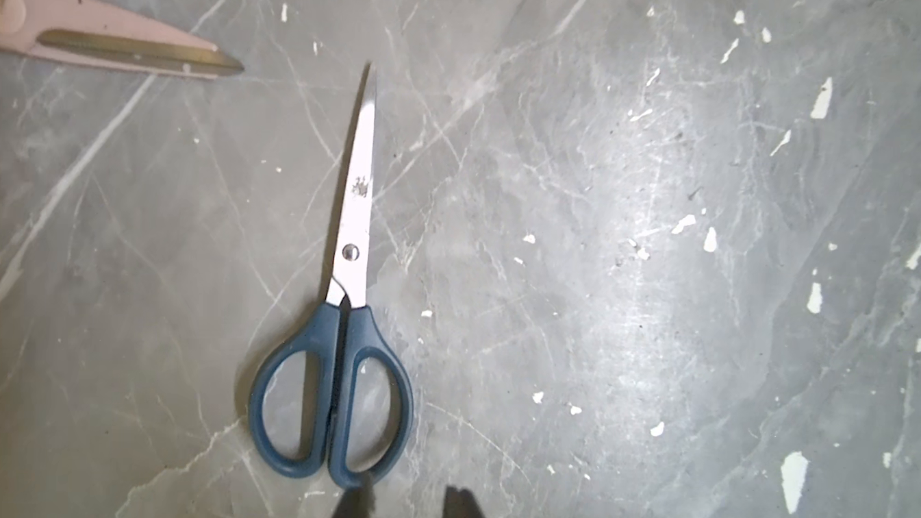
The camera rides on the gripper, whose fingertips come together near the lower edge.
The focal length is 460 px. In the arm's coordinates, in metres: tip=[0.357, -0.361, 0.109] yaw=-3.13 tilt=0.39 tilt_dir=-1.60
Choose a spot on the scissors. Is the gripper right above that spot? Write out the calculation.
Scissors: pixel (339, 337)
Going straight down, the gripper lands at: (396, 362)
Error right in the image ≈ -0.024 m
Error up in the image ≈ 0.010 m
Image right, in the arm's axes = (cos(yaw), sin(yaw)) = (cos(-3.13), sin(-3.13)) = (-1.000, -0.012)
Image up, in the arm's axes = (-sin(yaw), cos(yaw)) = (0.012, -1.000)
Move = error right × image right + error up × image up = -0.024 × (-1.000, -0.012) + 0.010 × (0.012, -1.000) = (0.024, -0.010) m
Goal = tip + move = (0.357, -0.361) + (0.024, -0.010) = (0.381, -0.371) m
Length of the move = √(0.024² + (-0.010)²) = 0.026 m
Lined up (within 0.02 m)? 0.026 ≥ 0.02, so no
